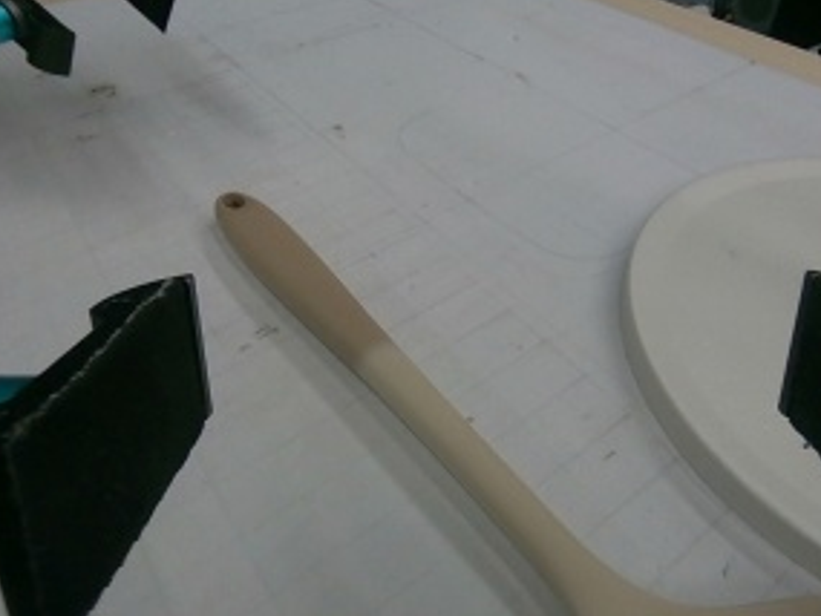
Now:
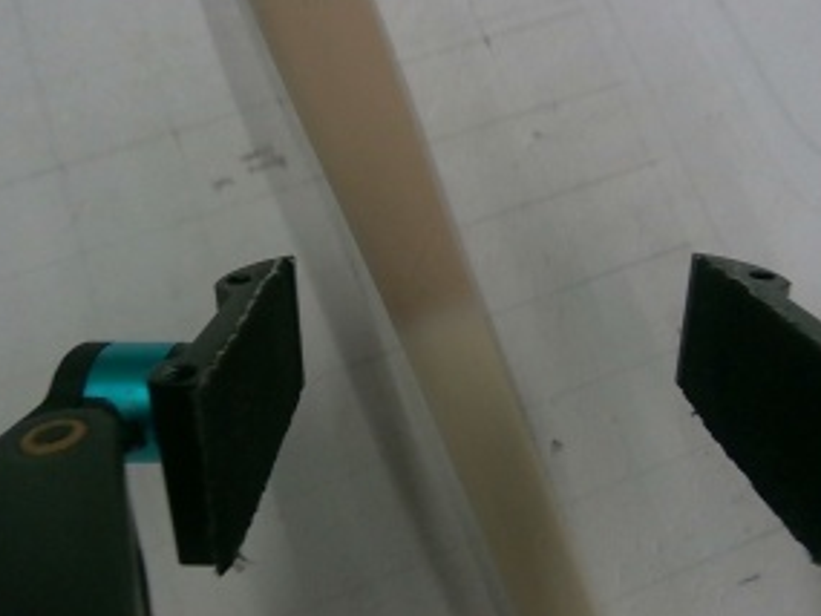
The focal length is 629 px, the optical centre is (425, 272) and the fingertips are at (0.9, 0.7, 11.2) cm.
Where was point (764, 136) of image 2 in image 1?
[530, 257]
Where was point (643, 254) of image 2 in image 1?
[486, 320]
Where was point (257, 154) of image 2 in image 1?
[261, 329]
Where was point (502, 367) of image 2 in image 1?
[425, 381]
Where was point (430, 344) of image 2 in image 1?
[375, 368]
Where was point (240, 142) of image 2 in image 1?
[250, 327]
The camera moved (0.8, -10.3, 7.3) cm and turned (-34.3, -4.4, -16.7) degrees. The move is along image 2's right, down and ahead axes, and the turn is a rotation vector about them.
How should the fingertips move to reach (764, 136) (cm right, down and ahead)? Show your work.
Match in image 1: (530, 257)
Lens distortion: small
Without the rotation = (530, 257) rotated by (34.3, 4.4, 16.7) degrees = (673, -126)
Shift in y = -126 - 136 = -262 px
Pixels from centre = -126 - 272 = -398 px
Depth = (focal length * move down - pixels from centre * move ahead) / shift = (629 * (-10.3) - (-398) * 7.3) / (-262) = (-6478.7 - (-2905.4)) / (-262) = -3573.3 / (-262) = 13.6 cm
Right of the camera = (x - centre x) * depth / focal length = (764 - 425) * 13.6 / 629 = 7.3 cm
Down from the camera = (y - centre y) * depth / focal length = (136 - 272) * 13.6 / 629 = -2.9 cm
Offset = (right, down, depth) - fingertips = (7.3, -2.9, 13.6) - (0.9, 0.7, 11.2) = (6.4, -3.6, 2.4) cm
Between the fingers? no
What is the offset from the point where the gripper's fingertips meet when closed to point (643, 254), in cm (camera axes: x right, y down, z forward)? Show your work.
Match in image 1: (486, 320)
Lens distortion: small
Without the rotation = (486, 320) rotated by (34.3, 4.4, 16.7) degrees = (591, -58)
Shift in y = -58 - 254 = -312 px
Pixels from centre = -58 - 272 = -330 px
Depth = (focal length * move down - pixels from centre * move ahead) / shift = (629 * (-10.3) - (-330) * 7.3) / (-312) = (-6478.7 - (-2409)) / (-312) = -4069.7 / (-312) = 13.0 cm
Right of the camera = (x - centre x) * depth / focal length = (643 - 425) * 13.0 / 629 = 4.5 cm
Down from the camera = (y - centre y) * depth / focal length = (254 - 272) * 13.0 / 629 = -0.4 cm
Offset = (right, down, depth) - fingertips = (4.5, -0.4, 13.0) - (0.9, 0.7, 11.2) = (3.6, -1.1, 1.8) cm
Between the fingers? no
